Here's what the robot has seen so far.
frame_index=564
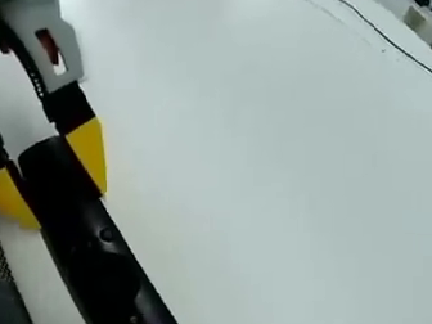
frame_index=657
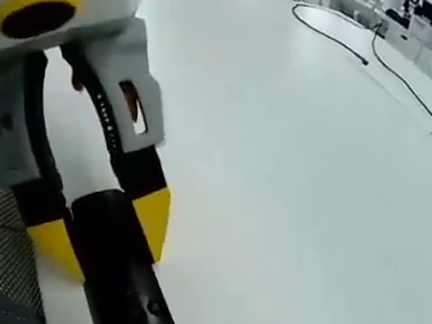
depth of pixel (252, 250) Around 17.2 centimeters.
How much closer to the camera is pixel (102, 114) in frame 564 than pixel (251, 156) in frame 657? 3.8 centimeters.
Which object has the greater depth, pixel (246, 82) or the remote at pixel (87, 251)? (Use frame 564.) Pixel (246, 82).
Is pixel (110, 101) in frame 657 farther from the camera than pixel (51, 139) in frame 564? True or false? False.
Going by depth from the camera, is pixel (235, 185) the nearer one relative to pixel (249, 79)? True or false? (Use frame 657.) True.
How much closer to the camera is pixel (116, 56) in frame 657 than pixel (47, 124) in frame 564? 7.1 centimeters.
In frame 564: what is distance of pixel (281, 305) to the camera Around 14.3 centimeters.
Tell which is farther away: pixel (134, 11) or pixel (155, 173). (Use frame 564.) Pixel (134, 11).
